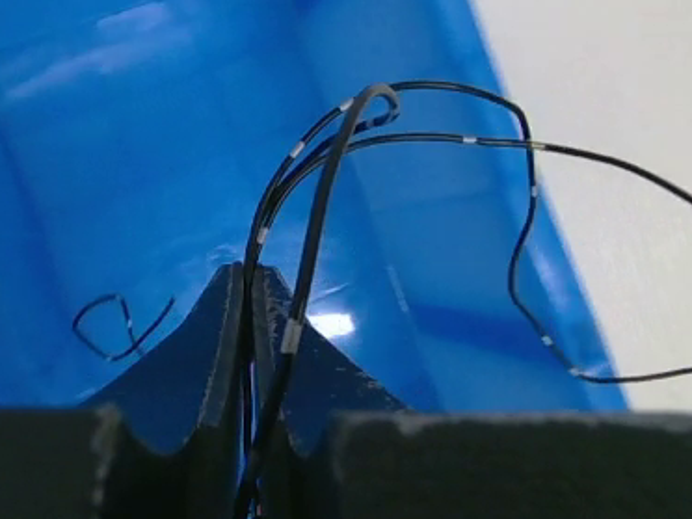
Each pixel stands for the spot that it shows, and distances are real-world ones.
(1) what is distance between the spot at pixel (x=501, y=229) and the spot at pixel (x=460, y=309)
Solution: 0.051 m
(2) How far do you reckon the spot at pixel (x=332, y=380) is from the spot at pixel (x=147, y=384)?
Solution: 0.022 m
(3) Check: the spot at pixel (x=460, y=309) nearer than 0.6 m to camera?
Solution: yes
